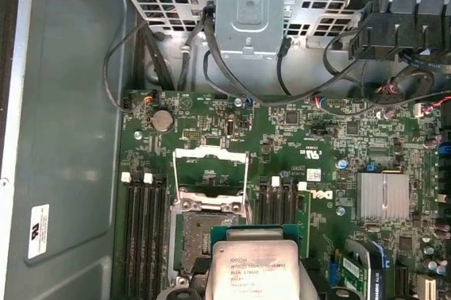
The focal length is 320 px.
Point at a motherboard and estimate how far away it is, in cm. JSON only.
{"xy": [209, 160], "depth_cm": 29.9}
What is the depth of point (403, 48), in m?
0.229
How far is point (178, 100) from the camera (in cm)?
30.4
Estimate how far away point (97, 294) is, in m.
0.277
